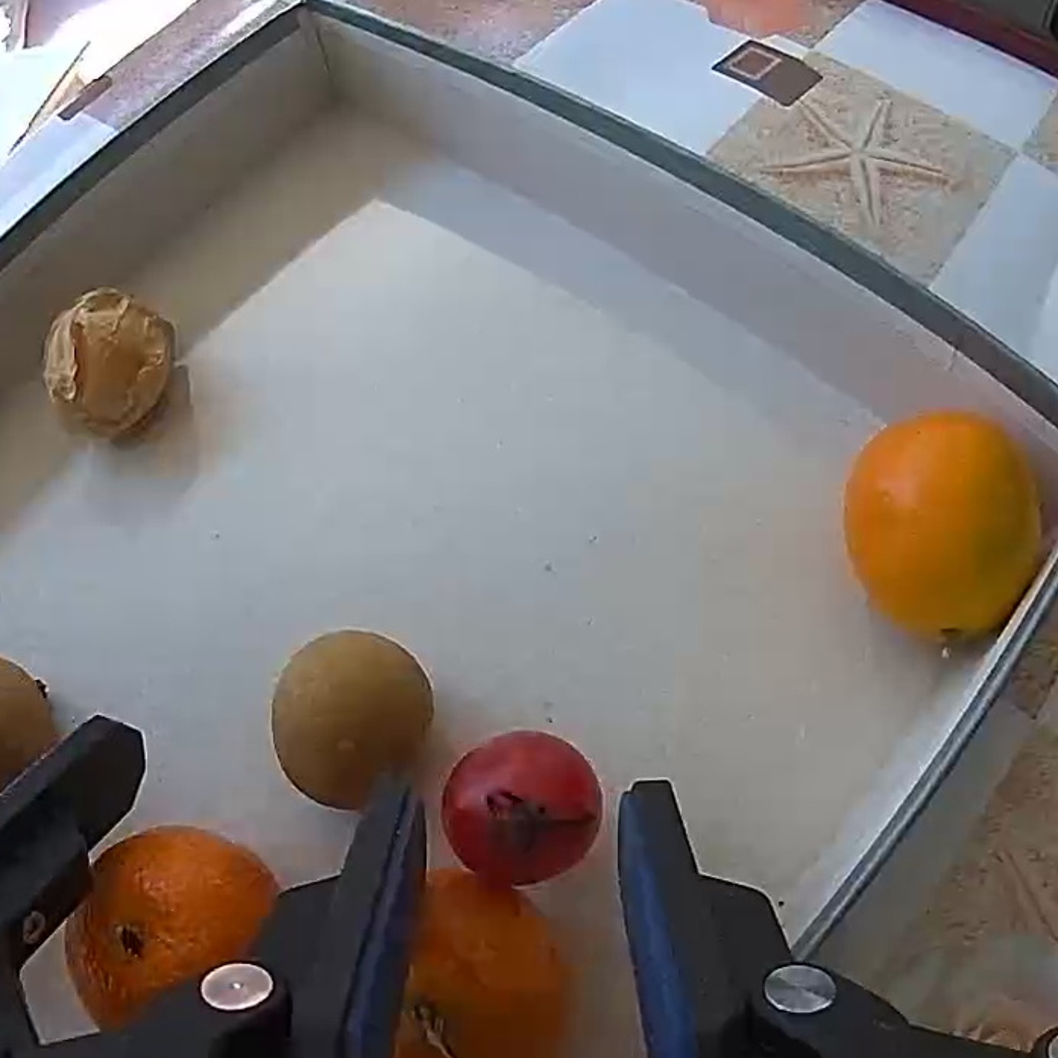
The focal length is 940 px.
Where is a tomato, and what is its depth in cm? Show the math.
Position in the image: (524, 803)
Opposite edges: (453, 848), (591, 769)
Span in pixels = √((591 - 453)² + (848 - 769)²) = 159 px
Physical span ≈ 2.0 cm
Depth = focal length × physical span / span in pixels = 940 × 2.0 / 159 = 11.8 cm
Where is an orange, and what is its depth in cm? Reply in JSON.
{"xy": [937, 509], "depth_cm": 13.3}
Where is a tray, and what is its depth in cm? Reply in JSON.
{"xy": [524, 392], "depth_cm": 18.1}
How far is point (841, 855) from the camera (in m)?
0.136
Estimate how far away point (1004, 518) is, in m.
0.130
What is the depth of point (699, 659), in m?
0.157
